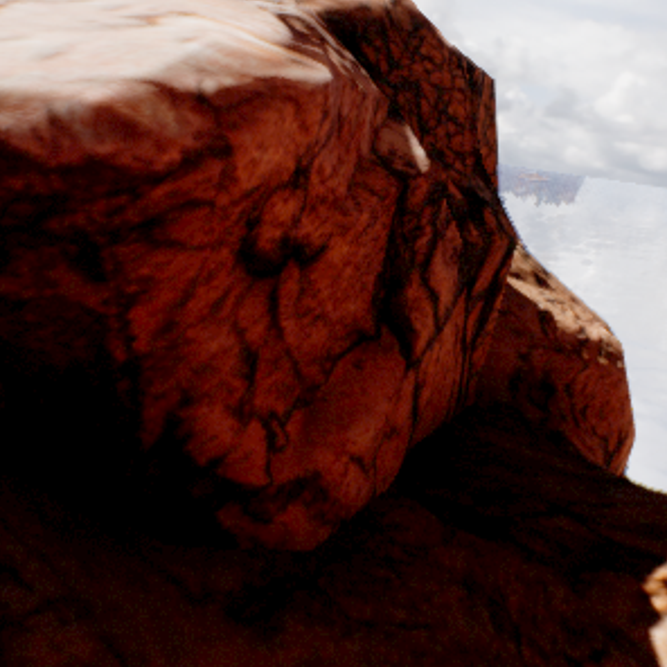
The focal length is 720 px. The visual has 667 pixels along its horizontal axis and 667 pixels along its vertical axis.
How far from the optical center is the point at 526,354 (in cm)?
1853

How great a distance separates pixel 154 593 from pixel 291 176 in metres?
4.35

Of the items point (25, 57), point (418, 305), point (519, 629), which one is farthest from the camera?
point (418, 305)

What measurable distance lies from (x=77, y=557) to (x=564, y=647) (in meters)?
5.34

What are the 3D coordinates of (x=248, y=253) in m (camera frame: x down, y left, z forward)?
(-0.88, 0.87, 7.62)

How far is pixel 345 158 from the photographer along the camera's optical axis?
904 centimetres

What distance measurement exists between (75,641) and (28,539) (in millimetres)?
1227

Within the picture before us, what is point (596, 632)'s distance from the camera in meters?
8.78

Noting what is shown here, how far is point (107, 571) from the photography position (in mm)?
7636

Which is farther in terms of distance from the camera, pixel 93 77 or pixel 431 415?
pixel 431 415

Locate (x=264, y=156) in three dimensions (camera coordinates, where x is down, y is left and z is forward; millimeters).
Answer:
(-1766, 669, 6993)

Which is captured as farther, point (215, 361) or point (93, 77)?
point (215, 361)

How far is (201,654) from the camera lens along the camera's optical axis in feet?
23.7

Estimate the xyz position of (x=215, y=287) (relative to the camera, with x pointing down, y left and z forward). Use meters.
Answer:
(-0.51, 1.18, 7.45)

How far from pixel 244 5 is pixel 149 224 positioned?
16.9 feet

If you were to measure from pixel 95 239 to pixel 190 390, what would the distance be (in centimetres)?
210

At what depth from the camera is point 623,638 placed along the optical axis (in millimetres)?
8673

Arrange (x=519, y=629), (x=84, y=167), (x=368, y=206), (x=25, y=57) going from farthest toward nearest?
1. (x=368, y=206)
2. (x=519, y=629)
3. (x=25, y=57)
4. (x=84, y=167)

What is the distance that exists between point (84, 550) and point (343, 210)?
4742 millimetres

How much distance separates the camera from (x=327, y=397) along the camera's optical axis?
957 cm

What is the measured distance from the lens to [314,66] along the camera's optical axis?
7734mm

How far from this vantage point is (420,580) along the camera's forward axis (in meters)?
9.08

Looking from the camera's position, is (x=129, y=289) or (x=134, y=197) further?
(x=129, y=289)
